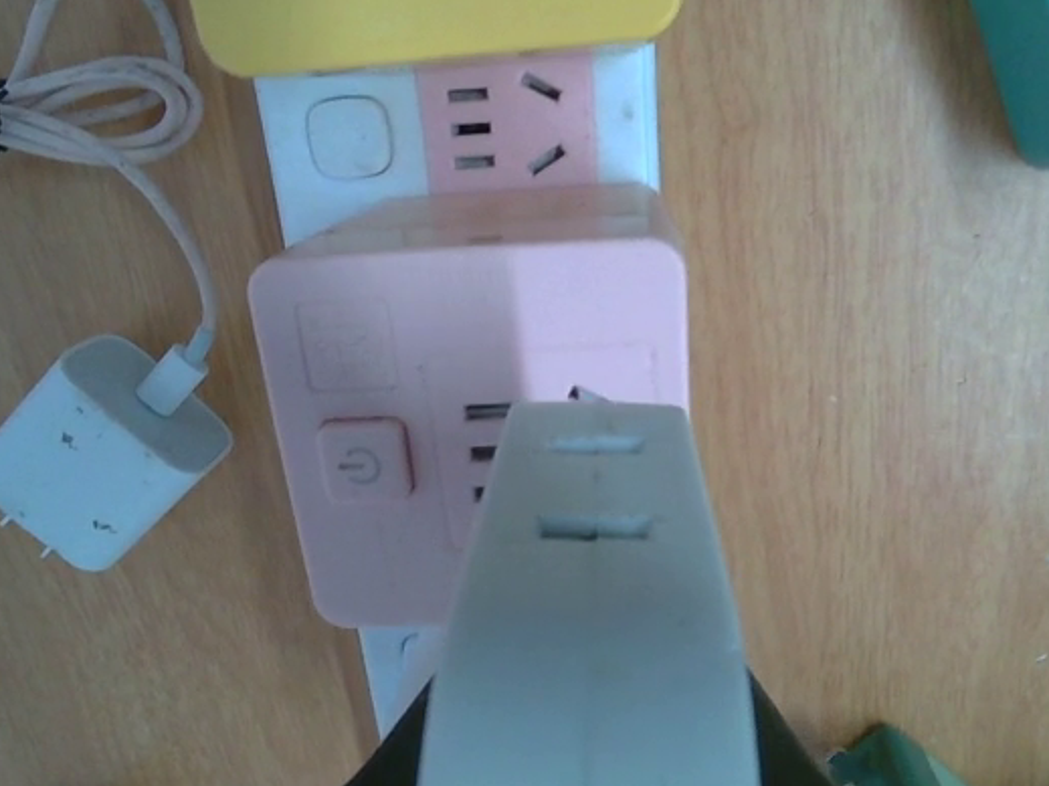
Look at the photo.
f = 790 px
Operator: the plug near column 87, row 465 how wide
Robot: around 0.041 m
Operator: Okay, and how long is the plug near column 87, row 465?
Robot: around 0.058 m
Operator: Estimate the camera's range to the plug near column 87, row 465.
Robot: around 0.184 m
